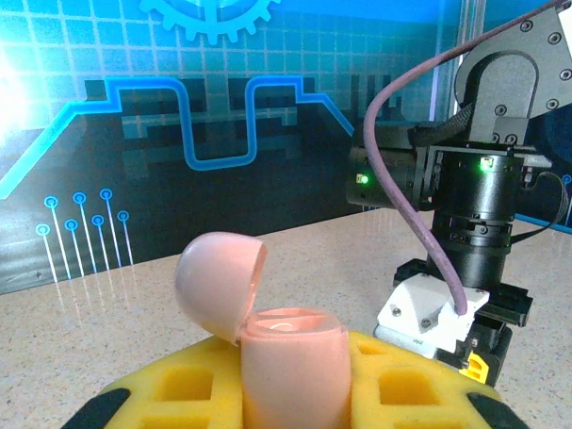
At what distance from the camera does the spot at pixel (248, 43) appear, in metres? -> The distance from the camera to the spot at pixel (248, 43) is 0.622 metres.
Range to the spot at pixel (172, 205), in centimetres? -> From where the picture was taken, the spot at pixel (172, 205) is about 63.0 centimetres away.
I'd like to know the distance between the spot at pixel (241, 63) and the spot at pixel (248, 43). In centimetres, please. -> The 3D distance between the spot at pixel (241, 63) and the spot at pixel (248, 43) comes to 3.5 centimetres.
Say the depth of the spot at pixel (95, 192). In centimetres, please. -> Relative to the camera, the spot at pixel (95, 192) sits at a depth of 56.7 centimetres.
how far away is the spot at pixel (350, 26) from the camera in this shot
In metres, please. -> The spot at pixel (350, 26) has a depth from the camera of 0.708 metres.
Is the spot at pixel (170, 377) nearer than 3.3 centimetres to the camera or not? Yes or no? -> no
